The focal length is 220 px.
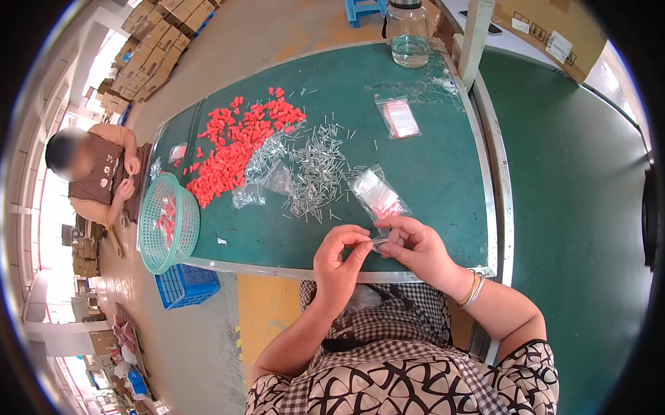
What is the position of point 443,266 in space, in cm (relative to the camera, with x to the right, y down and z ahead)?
(15.0, 7.8, 25.6)

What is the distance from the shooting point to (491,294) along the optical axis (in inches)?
9.31

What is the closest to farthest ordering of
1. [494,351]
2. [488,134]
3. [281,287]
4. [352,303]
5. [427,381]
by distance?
[427,381] → [494,351] → [488,134] → [352,303] → [281,287]

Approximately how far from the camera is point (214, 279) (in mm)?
1375

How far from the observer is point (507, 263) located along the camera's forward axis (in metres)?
0.274

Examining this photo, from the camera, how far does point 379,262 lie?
34.5cm

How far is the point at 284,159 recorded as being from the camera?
1.442ft

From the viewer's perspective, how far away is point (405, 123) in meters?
0.364

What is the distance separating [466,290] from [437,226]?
0.408ft

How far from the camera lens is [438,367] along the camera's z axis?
0.532ft

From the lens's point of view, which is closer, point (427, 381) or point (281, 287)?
point (427, 381)

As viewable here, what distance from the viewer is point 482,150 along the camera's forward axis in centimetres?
32.6

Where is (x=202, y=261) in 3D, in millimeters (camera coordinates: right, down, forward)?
(-337, 135, 469)

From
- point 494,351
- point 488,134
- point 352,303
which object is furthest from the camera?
point 352,303

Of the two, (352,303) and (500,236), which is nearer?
(500,236)

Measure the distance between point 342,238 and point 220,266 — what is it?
347 millimetres

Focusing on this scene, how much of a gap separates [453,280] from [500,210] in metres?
0.176

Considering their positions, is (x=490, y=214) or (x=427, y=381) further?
(x=490, y=214)

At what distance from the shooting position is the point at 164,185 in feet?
1.632

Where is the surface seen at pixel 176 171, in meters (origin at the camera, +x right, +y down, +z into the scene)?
(-0.526, -0.127, 0.580)

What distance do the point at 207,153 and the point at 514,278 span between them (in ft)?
2.614

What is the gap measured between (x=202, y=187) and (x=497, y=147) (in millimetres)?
686

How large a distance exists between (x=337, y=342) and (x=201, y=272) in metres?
1.457
